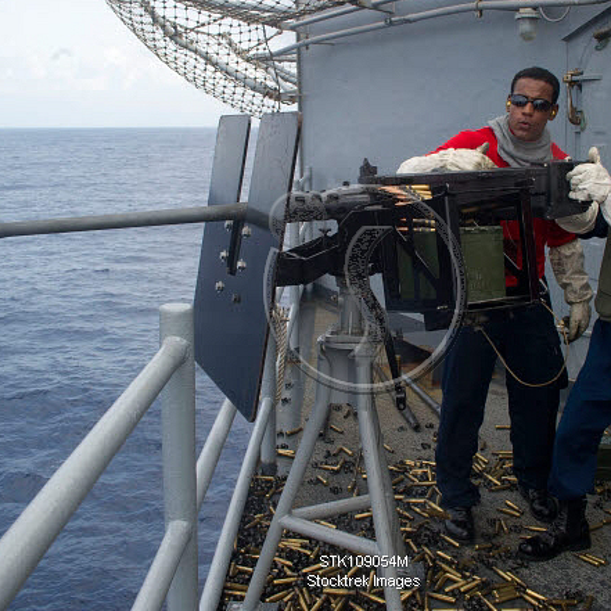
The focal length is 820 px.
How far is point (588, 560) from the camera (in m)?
3.606
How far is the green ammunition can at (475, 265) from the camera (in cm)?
270.7
